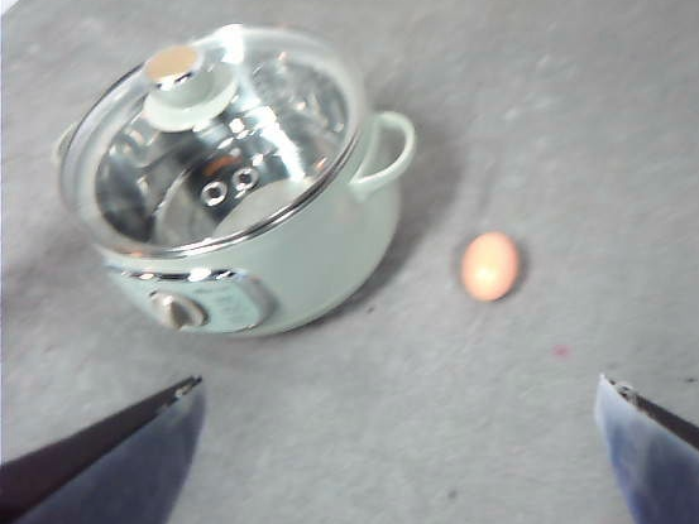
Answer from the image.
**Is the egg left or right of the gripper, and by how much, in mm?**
Right 59mm

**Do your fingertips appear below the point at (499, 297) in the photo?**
Yes

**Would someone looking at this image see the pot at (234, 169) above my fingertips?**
Yes

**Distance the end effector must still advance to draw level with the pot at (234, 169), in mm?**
Approx. 403mm

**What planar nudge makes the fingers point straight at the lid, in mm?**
Left 169mm, then up 10mm

